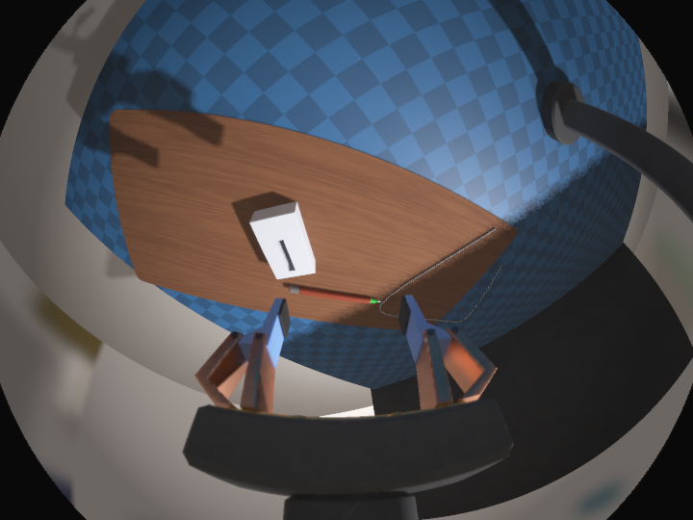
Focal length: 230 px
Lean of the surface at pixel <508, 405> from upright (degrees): 0
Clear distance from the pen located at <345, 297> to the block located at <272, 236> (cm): 3.6
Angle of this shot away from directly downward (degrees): 42
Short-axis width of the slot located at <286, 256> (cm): 0.9
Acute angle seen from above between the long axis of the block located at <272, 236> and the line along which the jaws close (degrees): 82
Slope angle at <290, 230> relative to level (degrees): 0
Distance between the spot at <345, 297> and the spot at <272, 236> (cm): 15.2
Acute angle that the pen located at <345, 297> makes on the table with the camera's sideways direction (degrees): 19
